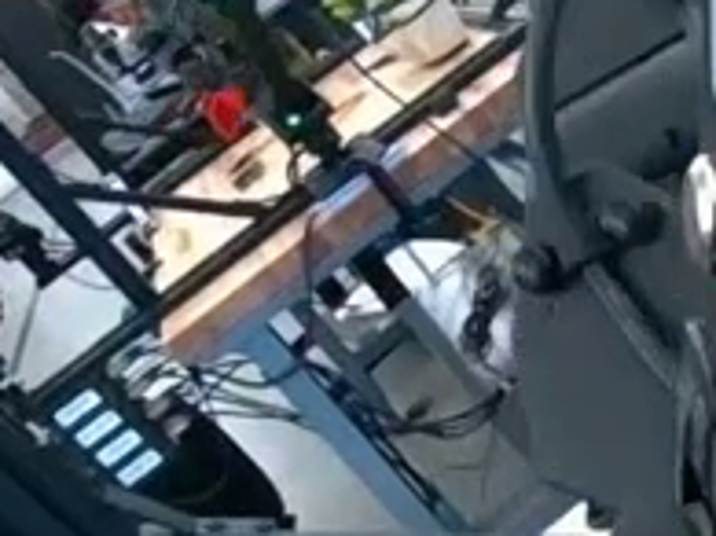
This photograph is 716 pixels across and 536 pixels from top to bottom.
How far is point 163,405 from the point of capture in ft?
6.470

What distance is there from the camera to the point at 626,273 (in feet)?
0.858

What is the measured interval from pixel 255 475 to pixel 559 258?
183.4 centimetres

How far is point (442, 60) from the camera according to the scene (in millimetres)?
2058

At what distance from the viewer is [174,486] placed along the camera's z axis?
6.425 ft

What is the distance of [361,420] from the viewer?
1893 millimetres

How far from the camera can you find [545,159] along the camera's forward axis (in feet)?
0.903

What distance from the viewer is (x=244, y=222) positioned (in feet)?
6.850

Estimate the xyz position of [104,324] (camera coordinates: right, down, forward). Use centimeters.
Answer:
(-38.4, 9.5, 203.0)

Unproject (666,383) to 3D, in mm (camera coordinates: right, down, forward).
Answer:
(65, 24, 245)

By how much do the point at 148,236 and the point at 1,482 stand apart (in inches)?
77.95

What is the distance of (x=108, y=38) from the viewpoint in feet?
9.476

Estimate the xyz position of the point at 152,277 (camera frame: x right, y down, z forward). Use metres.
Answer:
(-0.337, 0.020, 2.201)

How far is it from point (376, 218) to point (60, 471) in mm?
1298

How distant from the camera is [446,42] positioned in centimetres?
211.6
